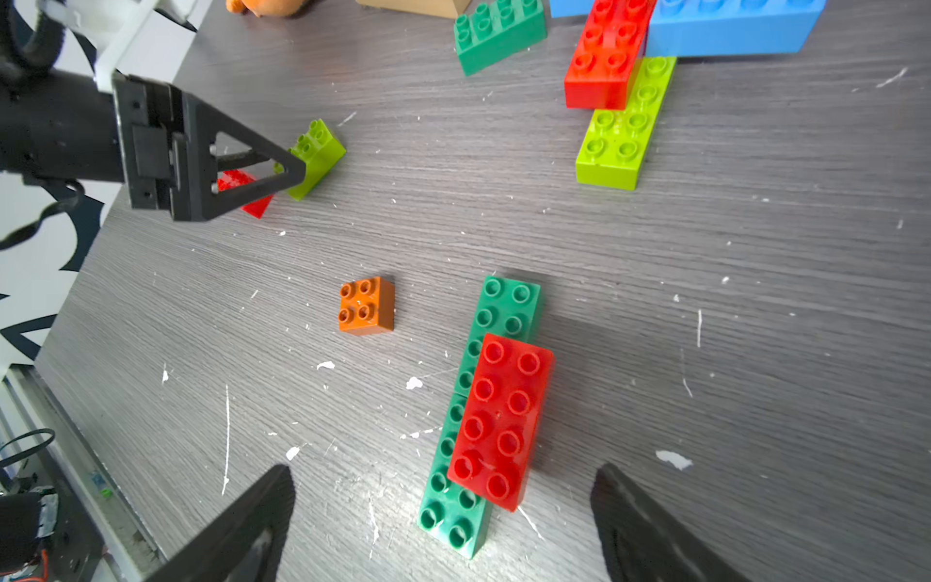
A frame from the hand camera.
Which horizontal direction does the orange-brown square brick at pixel x=366, y=298 take toward the green brick at pixel x=616, y=144 in this image, right or left?
[a] left
[b] right
-> b
Would the red lego brick at pixel x=492, y=453 require a move to the left to line up with the stationary gripper?
[a] Yes
[b] No
-> a
Which direction on screen, down or up, brings the red lego brick at pixel x=492, y=453 to the green brick at pixel x=616, y=144?
[a] up
[b] down
-> a
Which way in the image, up or down, should the robot move the orange-brown square brick at pixel x=366, y=298 to put it at the red lego brick at pixel x=492, y=453?
[a] up
[b] down
-> b
